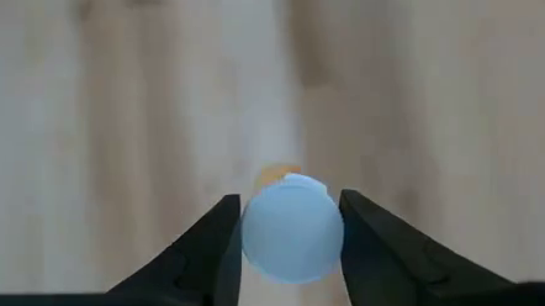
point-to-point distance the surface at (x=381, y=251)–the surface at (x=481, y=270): 17 mm.
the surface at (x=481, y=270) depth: 67 mm.
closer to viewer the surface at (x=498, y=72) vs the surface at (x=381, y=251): The surface at (x=381, y=251).
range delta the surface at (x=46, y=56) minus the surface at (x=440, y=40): -57 mm.
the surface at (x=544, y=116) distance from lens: 373 mm.
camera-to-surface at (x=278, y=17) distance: 340 mm.
